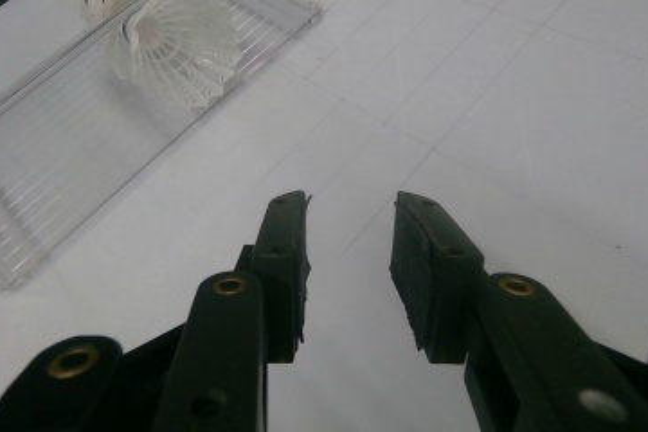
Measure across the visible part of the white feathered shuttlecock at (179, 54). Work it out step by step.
Physical span ≈ 8.9 cm
Edges: (108, 54), (242, 54)
Span in pixels = 242 − 108 = 134 px
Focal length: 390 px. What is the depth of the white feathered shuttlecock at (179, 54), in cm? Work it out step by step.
Distance from the camera = focal length × physical span / span in pixels = 390 × 8.9 / 134 = 25.9 cm
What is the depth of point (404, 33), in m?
0.237
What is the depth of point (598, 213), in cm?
16.7
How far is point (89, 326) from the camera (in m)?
0.189
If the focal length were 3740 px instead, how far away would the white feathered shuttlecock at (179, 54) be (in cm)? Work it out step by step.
Distance from the camera = focal length × physical span / span in pixels = 3740 × 8.9 / 134 = 248.4 cm
